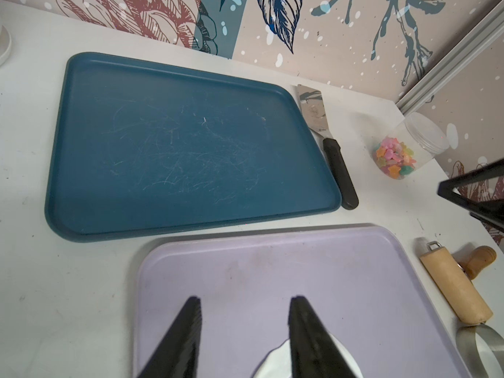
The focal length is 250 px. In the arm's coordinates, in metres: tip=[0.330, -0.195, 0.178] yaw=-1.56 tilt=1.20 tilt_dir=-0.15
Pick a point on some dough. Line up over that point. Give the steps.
Dough: at (269, 370)
Where the gripper would land: (172, 351)
Error right in the image ≈ 0.090 m
Error up in the image ≈ -0.011 m
Image right, in the arm's axes = (cos(yaw), sin(yaw)) = (cos(-1.56), sin(-1.56)) = (0.011, -1.000)
Image up, in the arm's axes = (-sin(yaw), cos(yaw)) = (1.000, 0.011)
Move = error right × image right + error up × image up = 0.090 × (0.011, -1.000) + (-0.011) × (1.000, 0.011) = (-0.010, -0.090) m
Target = tip + move = (0.330, -0.195) + (-0.010, -0.090) = (0.320, -0.285) m
Distance to move = √((-0.010)² + (-0.090)²) = 0.091 m
Lined up to begin with (within 0.02 m)? 0.091 ≥ 0.02, so no
